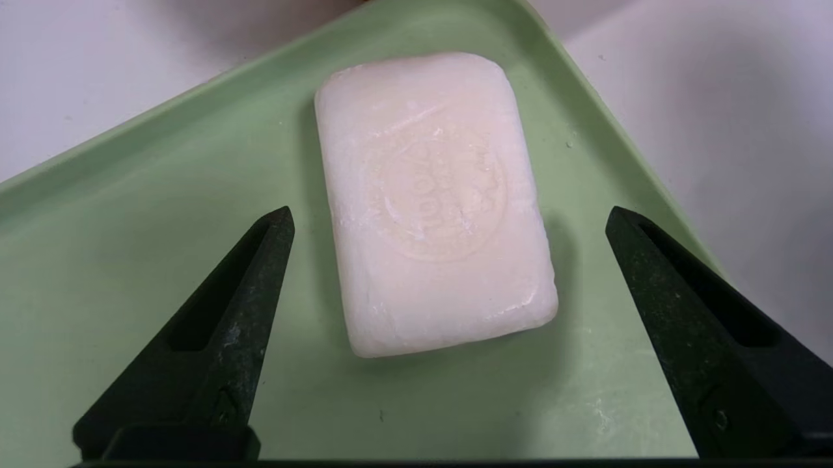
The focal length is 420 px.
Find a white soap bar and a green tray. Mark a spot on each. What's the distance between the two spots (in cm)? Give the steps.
White soap bar: pixel (433, 201), depth ≈ 11.6 cm
Green tray: pixel (131, 260), depth ≈ 13.6 cm
Difference in the image plane ≈ 9.9 cm
Depth difference = 13.6 - 11.6 = 2.0 cm
Straight-line distance = √(difference in the image plane² + depth difference²) = √(9.9² + 2.0²) = 10.1 cm
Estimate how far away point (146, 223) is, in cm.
13.8
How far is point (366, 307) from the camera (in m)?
0.109
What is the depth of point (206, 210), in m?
0.140
